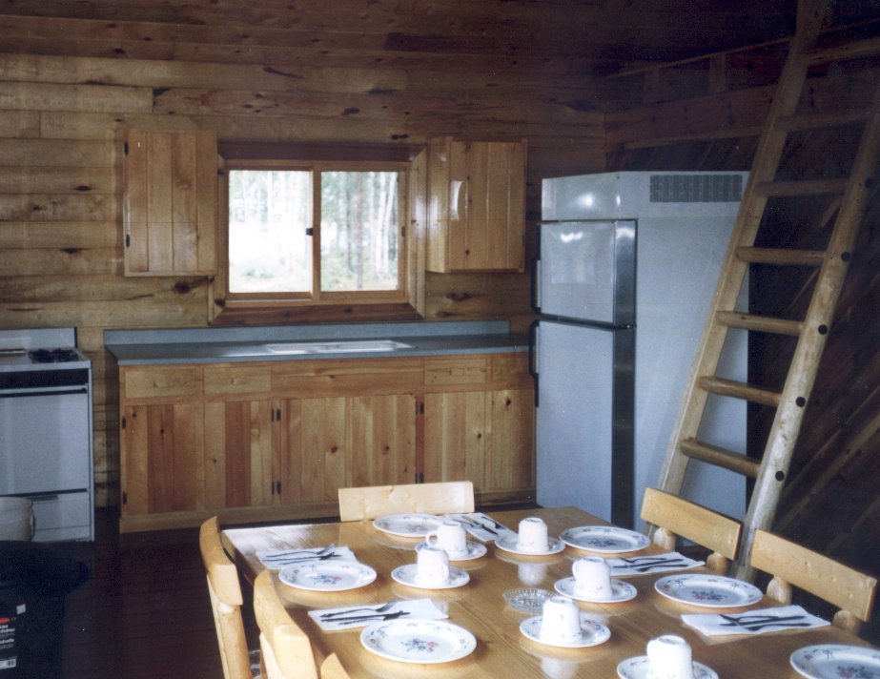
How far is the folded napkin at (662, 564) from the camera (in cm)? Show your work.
Edges: (610, 570), (702, 560)
Physical span ≈ 22.1 cm
Span in pixels = √((702 - 610)² + (570 - 560)²) = 93 px
Focal length ≈ 1070 px
Depth = focal length · physical span / span in pixels = 1070 · 22.1 / 93 = 254.3 cm
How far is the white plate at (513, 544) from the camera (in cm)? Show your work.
Edges: (494, 541), (564, 549)
Physical span ≈ 17.6 cm
Span in pixels = √((564 - 494)² + (549 - 541)²) = 70 px
Depth = focal length · physical span / span in pixels = 1070 · 17.6 / 70 = 269.0 cm
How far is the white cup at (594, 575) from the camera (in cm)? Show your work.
Edges: (591, 556), (591, 599)
Physical span ≈ 9.2 cm
Span in pixels = 599 - 556 = 43 px
Depth = focal length · physical span / span in pixels = 1070 · 9.2 / 43 = 228.9 cm
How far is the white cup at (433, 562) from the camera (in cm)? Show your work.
Edges: (434, 547), (434, 586)
Physical span ≈ 8.6 cm
Span in pixels = 586 - 547 = 39 px
Depth = focal length · physical span / span in pixels = 1070 · 8.6 / 39 = 235.9 cm
